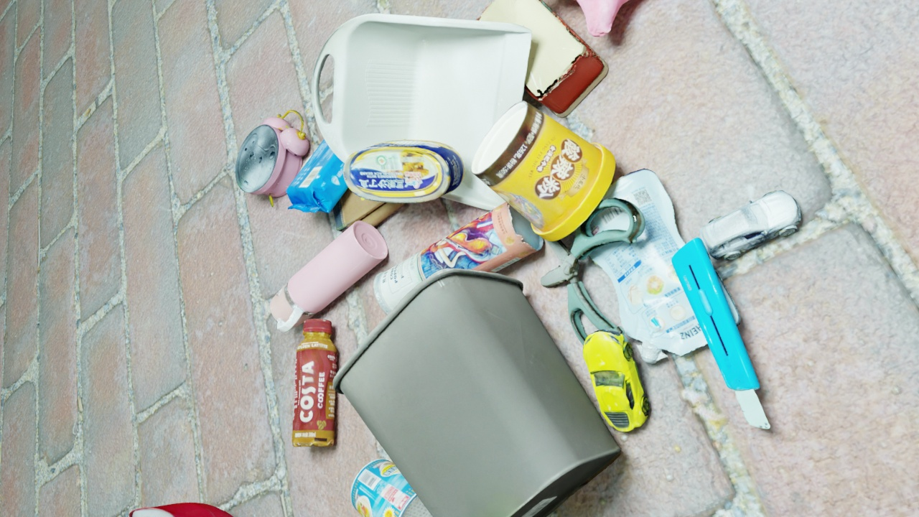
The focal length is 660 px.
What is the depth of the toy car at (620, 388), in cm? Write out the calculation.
Opposite edges: (599, 330), (631, 431)
Actual size across the line of sight: about 10.5 cm
Size in pixels = sqrt((631 - 599)^2 + (431 - 330)^2) = 106 px
Distance from the camera = focal length * actual size / size in pixels = 660 * 10.5 / 106 = 65.4 cm
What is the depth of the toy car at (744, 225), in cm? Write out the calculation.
Opposite edges: (706, 248), (798, 204)
Actual size across the line of sight: about 9.6 cm
Size in pixels = sqrt((798 - 706)^2 + (248 - 204)^2) = 102 px
Distance from the camera = focal length * actual size / size in pixels = 660 * 9.6 / 102 = 62.1 cm
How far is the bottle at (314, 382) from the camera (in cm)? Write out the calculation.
Opposite edges: (318, 318), (313, 446)
Actual size across the line of sight: about 18.0 cm
Size in pixels = sqrt((318 - 313)^2 + (446 - 318)^2) = 128 px
Distance from the camera = focal length * actual size / size in pixels = 660 * 18.0 / 128 = 92.8 cm
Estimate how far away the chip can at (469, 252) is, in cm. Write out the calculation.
Opposite edges: (376, 300), (529, 222)
Actual size across the line of sight: about 21.0 cm
Size in pixels = sqrt((529 - 376)^2 + (300 - 222)^2) = 172 px
Distance from the camera = focal length * actual size / size in pixels = 660 * 21.0 / 172 = 80.6 cm
